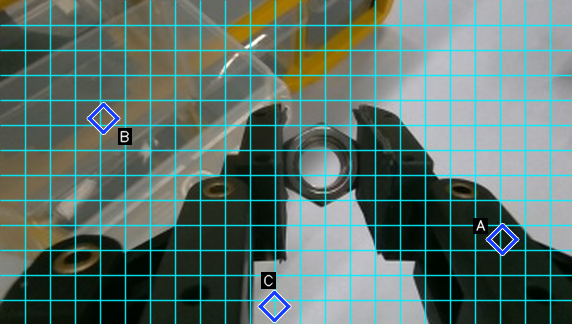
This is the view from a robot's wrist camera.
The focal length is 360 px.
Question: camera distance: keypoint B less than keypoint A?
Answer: no

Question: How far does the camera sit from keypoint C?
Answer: about 0.277 m

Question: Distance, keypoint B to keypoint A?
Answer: about 0.220 m

